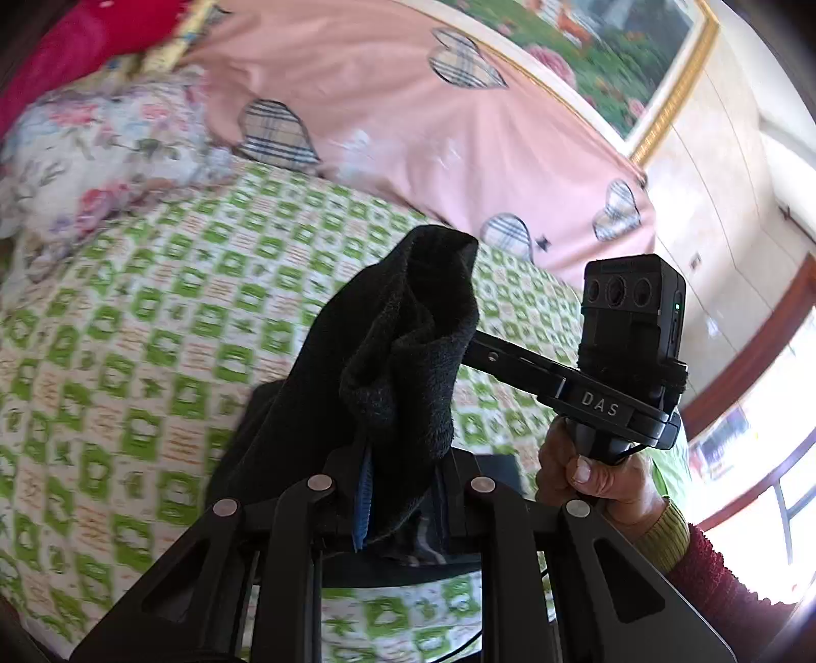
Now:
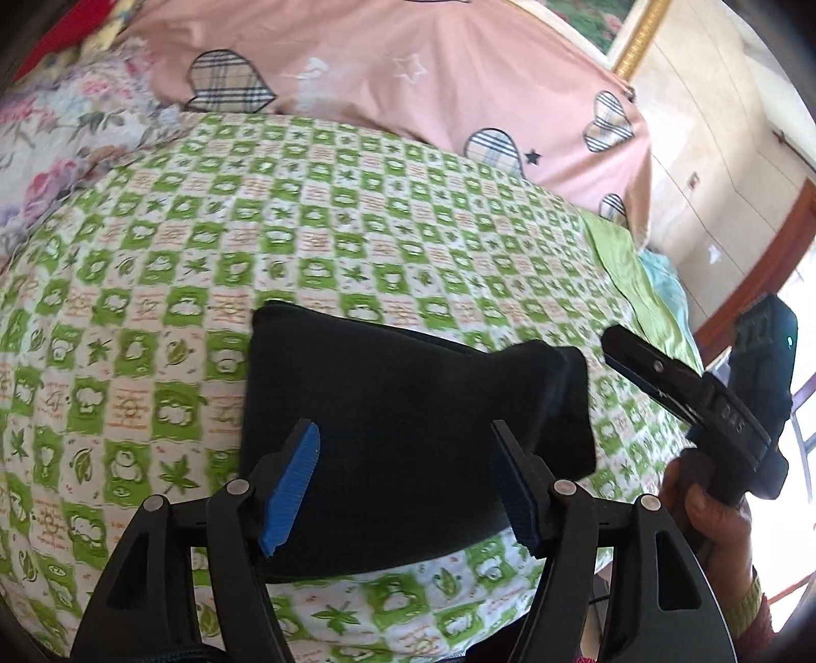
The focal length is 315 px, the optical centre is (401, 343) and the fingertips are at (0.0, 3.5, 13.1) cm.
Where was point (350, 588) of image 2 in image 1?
[352, 603]
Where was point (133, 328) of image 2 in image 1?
[186, 374]
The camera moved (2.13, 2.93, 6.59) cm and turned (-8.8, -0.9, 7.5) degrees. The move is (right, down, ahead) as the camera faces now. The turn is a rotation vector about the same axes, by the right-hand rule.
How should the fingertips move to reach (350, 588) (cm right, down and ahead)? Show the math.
Match in image 1: (352, 603)
Lens distortion: too large to triangulate
Estimated depth ~ 14.5 cm
Right of the camera ~ -3.1 cm
Down from the camera ~ 14.7 cm
Offset = (right, down, depth) - fingertips = (-3.1, 14.7, 14.5) - (0.0, 3.5, 13.1) = (-3.1, 11.2, 1.4) cm
Between the fingers? no
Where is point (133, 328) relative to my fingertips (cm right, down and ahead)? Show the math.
Match in image 1: (186, 374)
Lens distortion: too large to triangulate
Estimated depth ~ 18.7 cm
Right of the camera ~ -21.8 cm
Down from the camera ~ -1.2 cm
Offset = (right, down, depth) - fingertips = (-21.8, -1.2, 18.7) - (0.0, 3.5, 13.1) = (-21.8, -4.7, 5.6) cm
Between the fingers? no
